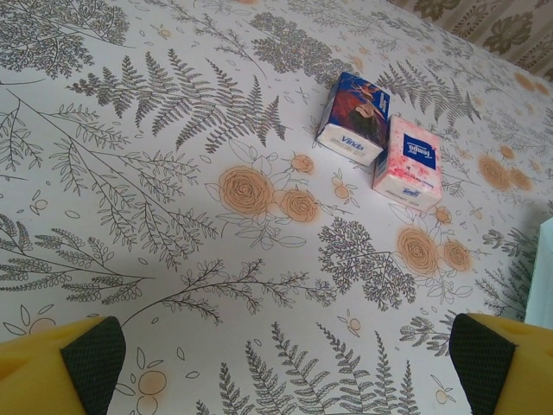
**Tell me the distance from the camera to the dark blue tissue pack at 353,130. In millimetres, please.**
Roughly 269 millimetres from the viewpoint.

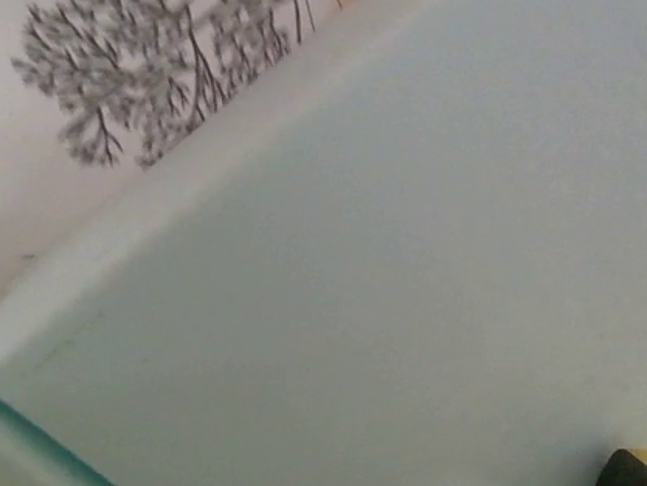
**Tell me the distance from the camera to the pale teal paper box at 444,244. In millimetres, please.**
Roughly 71 millimetres from the viewpoint.

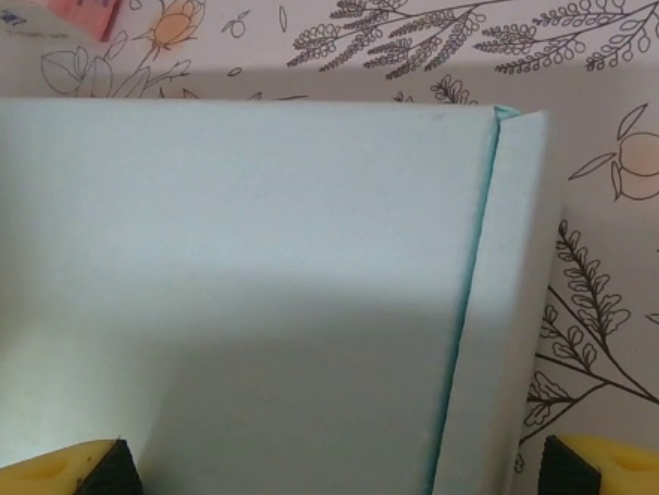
**Tell me the distance from the camera to the spot at pixel 305,63. In millimetres, please.**
Roughly 150 millimetres from the viewpoint.

